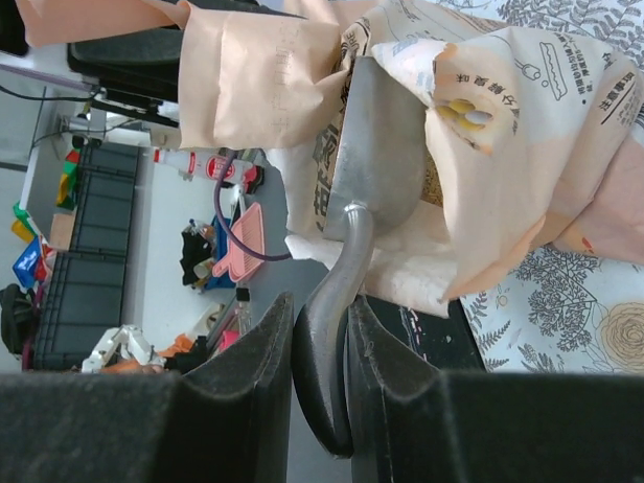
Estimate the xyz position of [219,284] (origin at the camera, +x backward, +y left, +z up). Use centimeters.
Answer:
(-237.9, 59.5, -25.1)

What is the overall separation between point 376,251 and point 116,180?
2.80 m

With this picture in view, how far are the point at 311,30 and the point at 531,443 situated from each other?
172 millimetres

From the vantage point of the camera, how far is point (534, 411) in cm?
3.2

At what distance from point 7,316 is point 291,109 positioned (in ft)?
7.73

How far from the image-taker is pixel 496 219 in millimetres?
156

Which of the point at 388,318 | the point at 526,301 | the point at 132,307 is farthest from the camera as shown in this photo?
the point at 132,307

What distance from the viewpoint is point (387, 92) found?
6.41 inches

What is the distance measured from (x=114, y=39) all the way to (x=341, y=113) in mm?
128

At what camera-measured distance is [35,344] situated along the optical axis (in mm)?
1946

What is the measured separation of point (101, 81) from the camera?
9.12 inches

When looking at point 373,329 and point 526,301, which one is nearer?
point 373,329

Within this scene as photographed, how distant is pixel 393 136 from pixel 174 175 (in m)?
2.88

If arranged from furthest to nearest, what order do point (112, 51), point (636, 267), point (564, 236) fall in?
point (564, 236)
point (636, 267)
point (112, 51)

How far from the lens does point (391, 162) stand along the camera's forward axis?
0.17 metres

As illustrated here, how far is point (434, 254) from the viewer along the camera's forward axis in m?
0.17

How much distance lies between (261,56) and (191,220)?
2.61 meters

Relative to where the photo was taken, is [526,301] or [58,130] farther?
[58,130]

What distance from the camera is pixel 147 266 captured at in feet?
7.86

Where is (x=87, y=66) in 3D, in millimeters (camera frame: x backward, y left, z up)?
(-213, 122, 91)

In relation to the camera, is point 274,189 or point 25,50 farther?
point 274,189

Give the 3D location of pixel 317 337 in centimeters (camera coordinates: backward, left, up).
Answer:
(-11.8, 0.1, -2.8)

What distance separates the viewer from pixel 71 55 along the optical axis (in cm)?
20.9
